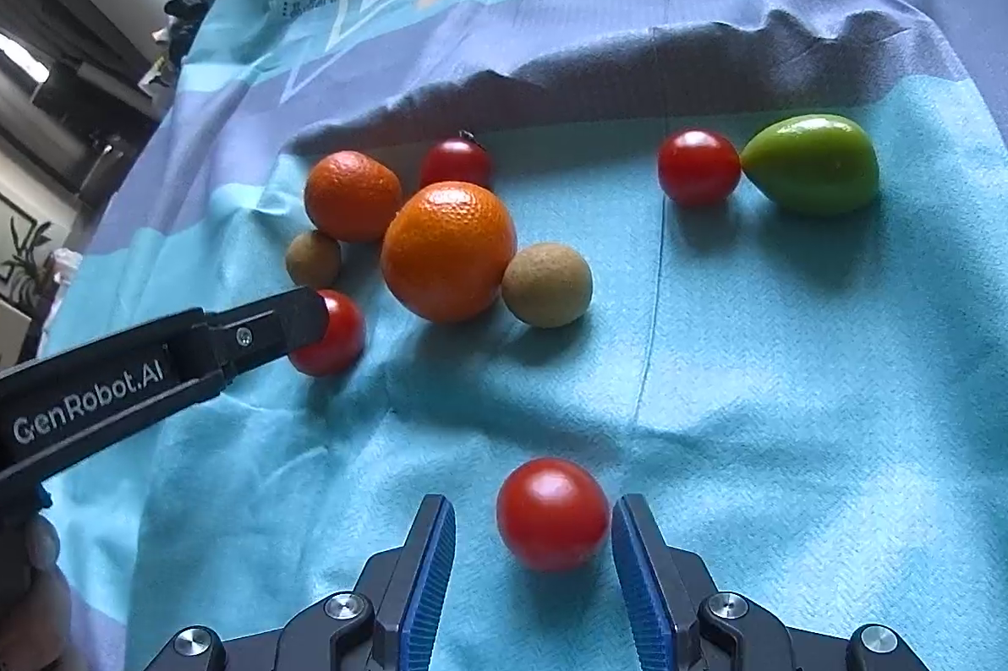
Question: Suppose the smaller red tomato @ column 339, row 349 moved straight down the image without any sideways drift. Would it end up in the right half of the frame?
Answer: No.

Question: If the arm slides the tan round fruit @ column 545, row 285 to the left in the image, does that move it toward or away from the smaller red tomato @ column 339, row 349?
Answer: Toward.

